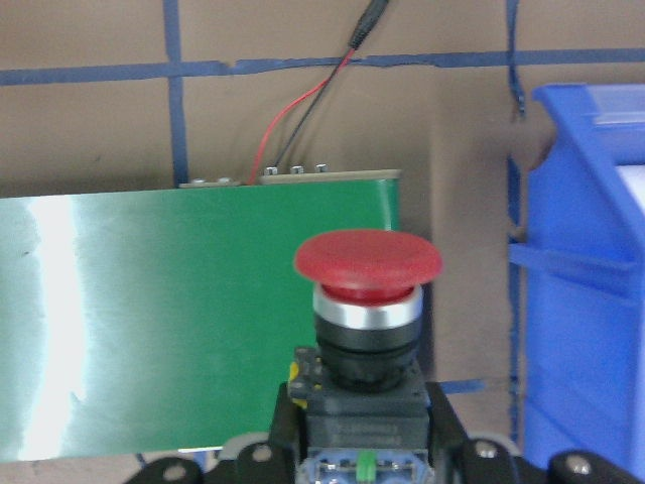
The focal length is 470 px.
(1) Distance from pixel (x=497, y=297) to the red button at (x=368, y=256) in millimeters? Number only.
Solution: 243
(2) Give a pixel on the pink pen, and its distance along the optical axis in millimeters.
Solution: Not visible
